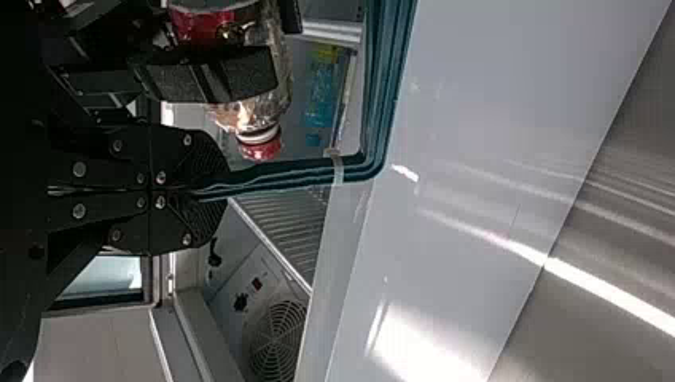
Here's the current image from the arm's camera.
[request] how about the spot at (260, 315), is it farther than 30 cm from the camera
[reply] Yes
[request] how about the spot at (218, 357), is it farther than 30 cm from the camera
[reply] Yes
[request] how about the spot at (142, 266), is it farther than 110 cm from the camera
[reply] No
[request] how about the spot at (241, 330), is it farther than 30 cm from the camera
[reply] Yes
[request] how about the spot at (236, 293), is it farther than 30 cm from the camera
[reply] Yes
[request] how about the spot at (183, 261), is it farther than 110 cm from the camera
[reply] No
